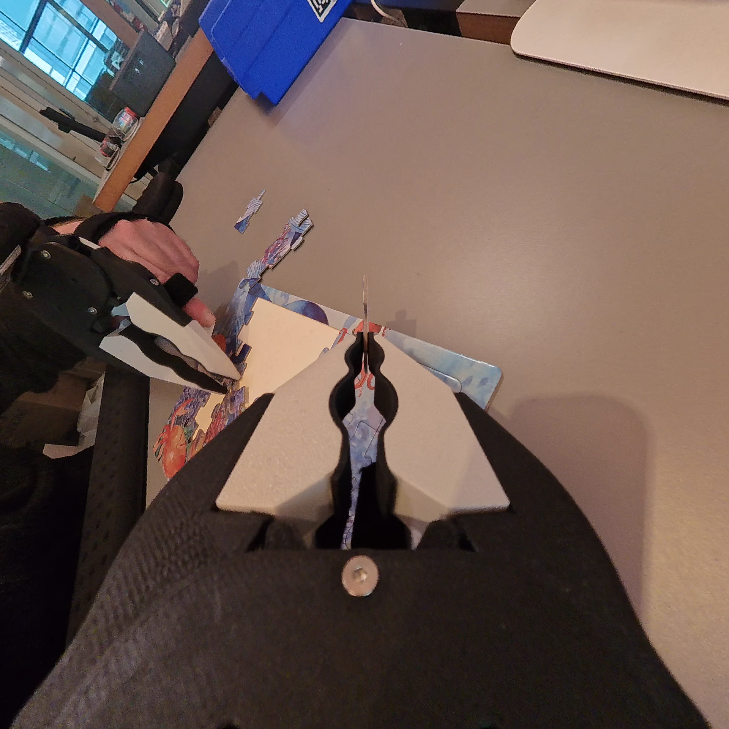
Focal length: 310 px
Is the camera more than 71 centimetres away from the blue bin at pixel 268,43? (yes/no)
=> no
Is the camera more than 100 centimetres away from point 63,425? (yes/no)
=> yes
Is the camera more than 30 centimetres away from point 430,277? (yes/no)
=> no
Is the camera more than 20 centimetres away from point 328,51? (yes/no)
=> yes
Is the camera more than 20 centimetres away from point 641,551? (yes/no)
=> no
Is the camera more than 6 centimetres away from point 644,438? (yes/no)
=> yes
